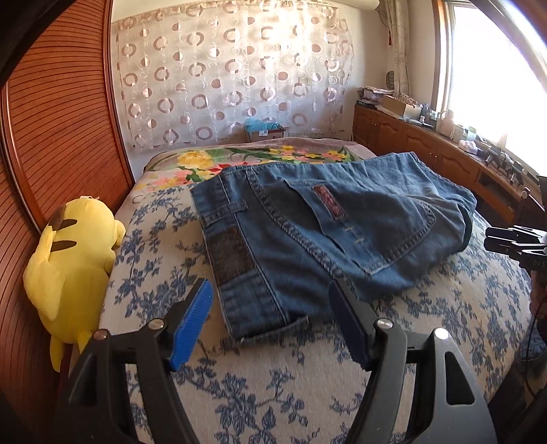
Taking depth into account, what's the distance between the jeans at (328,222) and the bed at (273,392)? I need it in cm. The distance is about 17.2cm.
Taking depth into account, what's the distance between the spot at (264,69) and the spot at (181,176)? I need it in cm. The distance is about 136.8cm.
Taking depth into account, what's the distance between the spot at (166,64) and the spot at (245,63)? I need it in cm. The distance is about 71.5cm.
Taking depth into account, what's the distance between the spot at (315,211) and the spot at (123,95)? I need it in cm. The distance is about 213.2cm.
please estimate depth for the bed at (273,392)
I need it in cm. Approximately 12.4cm.
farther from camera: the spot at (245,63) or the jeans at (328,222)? The spot at (245,63) is deeper.
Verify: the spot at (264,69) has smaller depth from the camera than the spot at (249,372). no
